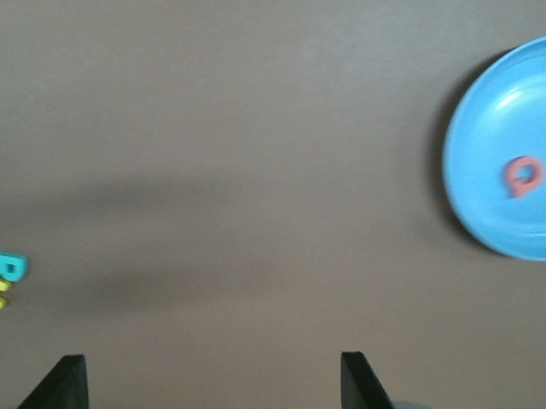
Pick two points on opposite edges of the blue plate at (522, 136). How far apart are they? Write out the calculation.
Real span ≈ 18.5 cm
Edges: (520, 47), (520, 257)
Span in the image = 257 - 47 = 210 px
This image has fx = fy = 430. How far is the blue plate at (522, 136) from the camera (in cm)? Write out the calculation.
Depth = focal length · real span / span in the image = 430 · 18.5 / 210 = 37.9 cm
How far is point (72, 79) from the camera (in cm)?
39.0
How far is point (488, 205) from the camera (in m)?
0.399
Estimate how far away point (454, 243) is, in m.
0.413
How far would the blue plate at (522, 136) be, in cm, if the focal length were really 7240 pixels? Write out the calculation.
Depth = focal length · real span / span in the image = 7240 · 18.5 / 210 = 637.8 cm
